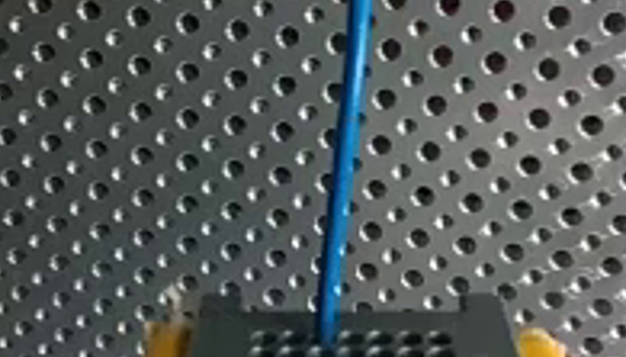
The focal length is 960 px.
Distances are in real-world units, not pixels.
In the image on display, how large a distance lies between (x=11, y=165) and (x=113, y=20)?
8.6 centimetres

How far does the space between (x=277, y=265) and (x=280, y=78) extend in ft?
0.284

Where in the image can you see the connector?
[354, 352]

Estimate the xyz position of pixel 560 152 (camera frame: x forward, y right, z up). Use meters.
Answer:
(0.378, 0.097, 0.010)

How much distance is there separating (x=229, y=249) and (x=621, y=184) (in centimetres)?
16.8

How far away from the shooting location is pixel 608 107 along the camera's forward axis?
1.201 feet

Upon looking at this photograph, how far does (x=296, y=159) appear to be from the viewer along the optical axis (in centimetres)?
40.1

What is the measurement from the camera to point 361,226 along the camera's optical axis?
408 millimetres

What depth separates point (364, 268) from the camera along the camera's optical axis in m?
0.421

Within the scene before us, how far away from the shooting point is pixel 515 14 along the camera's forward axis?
0.358m

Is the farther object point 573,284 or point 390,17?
point 573,284

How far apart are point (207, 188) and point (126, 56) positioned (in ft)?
0.212

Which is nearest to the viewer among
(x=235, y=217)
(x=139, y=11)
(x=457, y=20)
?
(x=457, y=20)

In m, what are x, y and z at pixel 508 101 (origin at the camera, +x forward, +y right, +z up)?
(0.373, 0.076, 0.030)

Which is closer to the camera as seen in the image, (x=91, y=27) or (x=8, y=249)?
(x=91, y=27)

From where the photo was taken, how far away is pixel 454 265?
1.338 ft

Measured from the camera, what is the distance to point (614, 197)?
381mm

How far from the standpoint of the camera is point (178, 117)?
15.80 inches

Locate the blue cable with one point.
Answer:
[348, 98]
